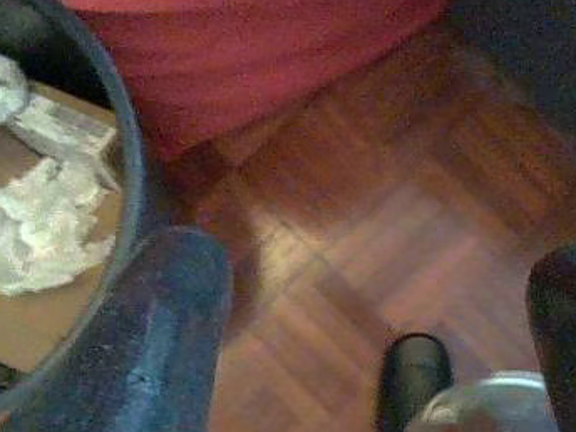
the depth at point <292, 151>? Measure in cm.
68.6
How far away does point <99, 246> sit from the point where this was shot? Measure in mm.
535
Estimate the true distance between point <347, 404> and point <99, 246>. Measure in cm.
27.8
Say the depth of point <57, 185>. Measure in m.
0.556
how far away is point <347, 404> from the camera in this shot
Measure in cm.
64.4
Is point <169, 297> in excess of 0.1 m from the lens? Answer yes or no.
No
